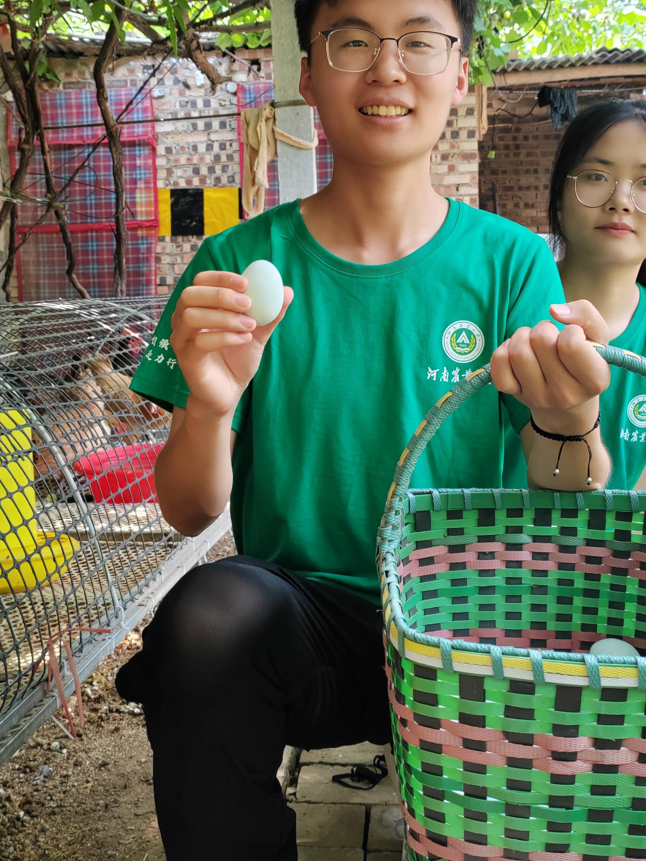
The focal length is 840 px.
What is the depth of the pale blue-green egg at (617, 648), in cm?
117.0
